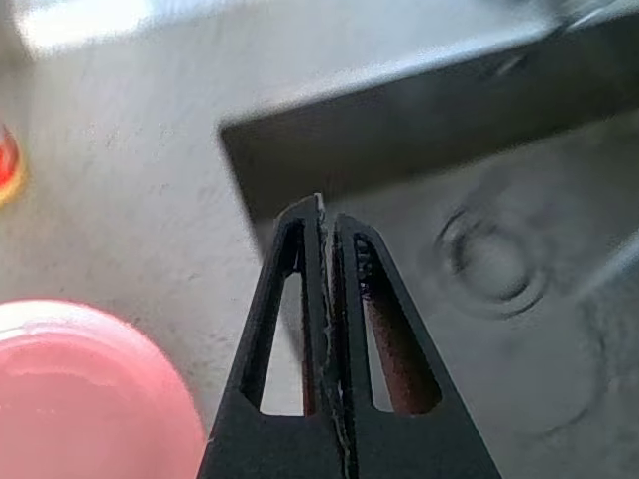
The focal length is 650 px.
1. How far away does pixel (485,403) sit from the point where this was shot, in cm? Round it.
64 cm
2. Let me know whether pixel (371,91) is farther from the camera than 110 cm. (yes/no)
no
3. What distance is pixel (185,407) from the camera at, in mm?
377 mm
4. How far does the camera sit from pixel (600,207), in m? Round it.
0.72 m
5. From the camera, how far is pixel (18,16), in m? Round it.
0.45 m
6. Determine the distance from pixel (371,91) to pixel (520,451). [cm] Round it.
36 cm
